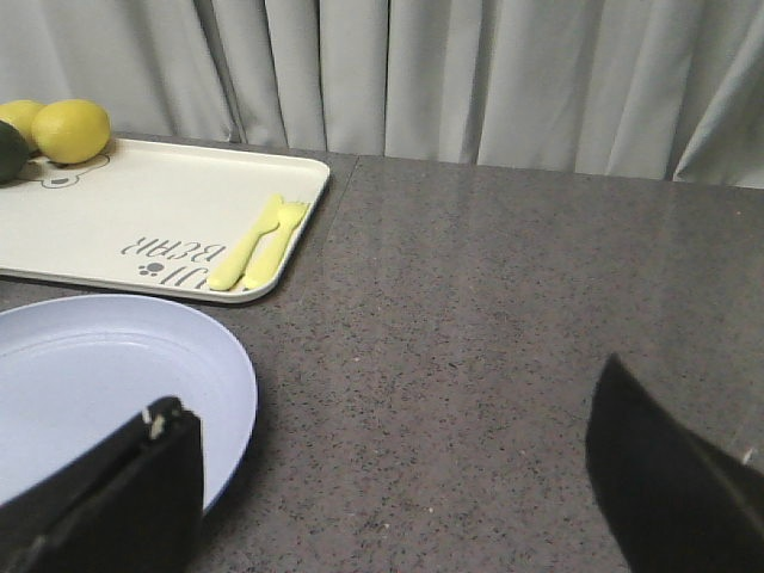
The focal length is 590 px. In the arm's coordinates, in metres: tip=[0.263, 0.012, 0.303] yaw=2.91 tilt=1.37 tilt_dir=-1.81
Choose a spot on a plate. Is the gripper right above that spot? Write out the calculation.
Plate: pixel (86, 361)
Spot straight below the gripper: below the picture
Offset right in the picture ≈ -0.194 m
Offset up in the picture ≈ 0.218 m
Picture right, in the arm's axes = (cos(yaw), sin(yaw)) = (cos(2.91), sin(2.91)) = (-0.973, 0.230)
Picture up, in the arm's axes = (-sin(yaw), cos(yaw)) = (-0.230, -0.973)
Move = offset right × picture right + offset up × picture up = -0.194 × (-0.973, 0.230) + 0.218 × (-0.230, -0.973) = (0.139, -0.257) m
New position = tip + move = (0.263, 0.012) + (0.139, -0.257) = (0.402, -0.245) m
Distance to move = √(0.139² + (-0.257)²) = 0.292 m
Lined up (within 0.02 m)? 0.292 ≥ 0.02, so no
